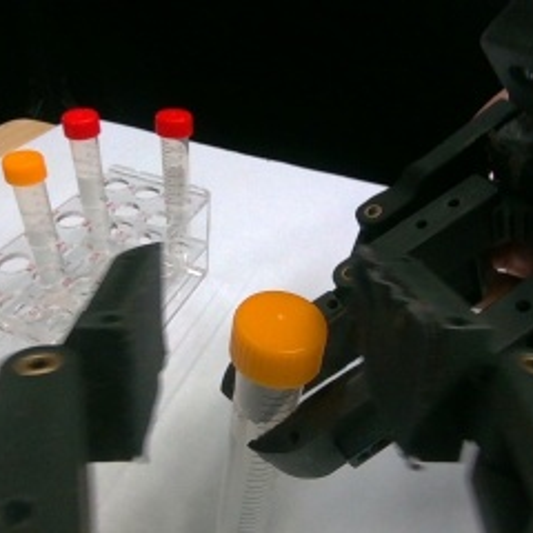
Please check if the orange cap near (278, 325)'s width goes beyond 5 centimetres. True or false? False
